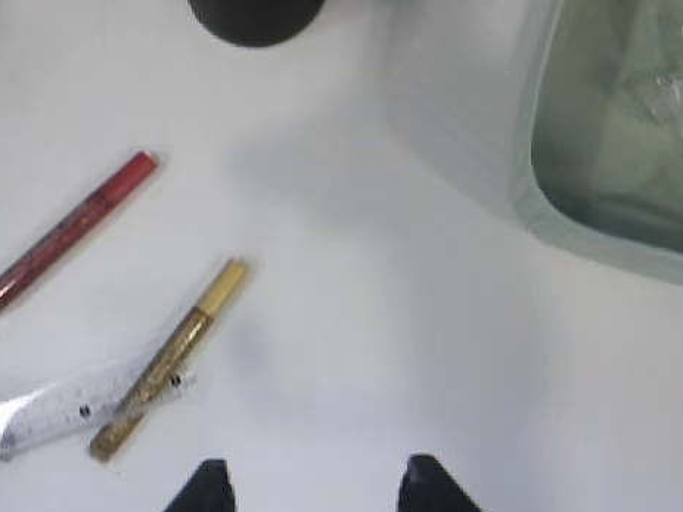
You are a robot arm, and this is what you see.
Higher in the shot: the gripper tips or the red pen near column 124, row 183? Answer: the red pen near column 124, row 183
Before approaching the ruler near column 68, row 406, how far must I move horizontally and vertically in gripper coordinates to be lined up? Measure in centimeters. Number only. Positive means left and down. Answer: (+12.5, +12.6)
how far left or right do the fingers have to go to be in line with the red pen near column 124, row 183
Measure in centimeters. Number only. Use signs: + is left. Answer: +9.5
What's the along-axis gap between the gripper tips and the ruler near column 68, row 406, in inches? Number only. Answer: 9.4
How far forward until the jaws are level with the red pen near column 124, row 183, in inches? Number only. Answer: 11.4
